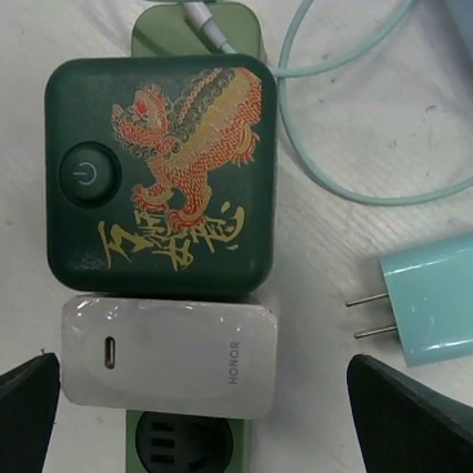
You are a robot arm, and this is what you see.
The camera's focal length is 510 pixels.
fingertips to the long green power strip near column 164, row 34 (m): 0.11
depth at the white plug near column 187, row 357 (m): 0.12
